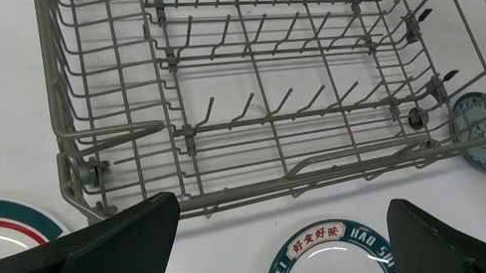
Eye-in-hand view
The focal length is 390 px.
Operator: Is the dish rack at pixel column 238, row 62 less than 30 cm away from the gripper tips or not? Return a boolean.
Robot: False
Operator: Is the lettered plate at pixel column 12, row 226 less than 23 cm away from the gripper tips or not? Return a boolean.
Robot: False
